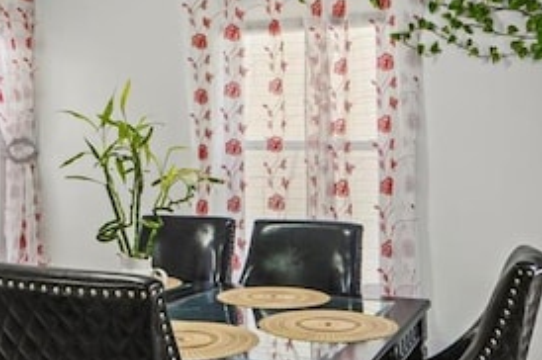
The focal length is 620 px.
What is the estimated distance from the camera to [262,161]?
3.33m

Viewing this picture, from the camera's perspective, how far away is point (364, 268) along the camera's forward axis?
312 centimetres

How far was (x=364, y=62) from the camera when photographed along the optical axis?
10.2ft

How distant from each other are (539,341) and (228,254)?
1.50 m

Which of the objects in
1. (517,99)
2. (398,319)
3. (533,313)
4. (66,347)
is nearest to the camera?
(66,347)

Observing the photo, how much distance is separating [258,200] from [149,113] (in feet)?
2.78

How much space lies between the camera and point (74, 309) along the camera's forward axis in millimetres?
1206

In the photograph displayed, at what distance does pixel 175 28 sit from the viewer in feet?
11.7

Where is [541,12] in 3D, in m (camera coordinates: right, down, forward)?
(1.25, -0.77, 2.75)

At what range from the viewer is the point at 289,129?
3.25 meters

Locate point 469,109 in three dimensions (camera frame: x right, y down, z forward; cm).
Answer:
(97, -34, 291)

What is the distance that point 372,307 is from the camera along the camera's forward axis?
2.13 m

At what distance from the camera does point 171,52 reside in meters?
3.58

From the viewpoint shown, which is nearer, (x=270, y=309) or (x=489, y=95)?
(x=270, y=309)

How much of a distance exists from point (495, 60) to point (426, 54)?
1.09ft

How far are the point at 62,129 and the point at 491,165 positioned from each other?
250 centimetres

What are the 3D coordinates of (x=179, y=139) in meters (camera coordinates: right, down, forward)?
(-0.50, -0.23, 3.57)

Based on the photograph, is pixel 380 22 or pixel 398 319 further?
pixel 380 22

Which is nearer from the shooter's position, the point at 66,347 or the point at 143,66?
the point at 66,347

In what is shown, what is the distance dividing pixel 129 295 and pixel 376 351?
2.49ft

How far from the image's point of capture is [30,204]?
3.82 meters

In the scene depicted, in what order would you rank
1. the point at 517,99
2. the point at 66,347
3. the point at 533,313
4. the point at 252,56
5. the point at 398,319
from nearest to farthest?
1. the point at 66,347
2. the point at 533,313
3. the point at 398,319
4. the point at 517,99
5. the point at 252,56

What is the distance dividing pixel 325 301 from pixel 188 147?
156cm
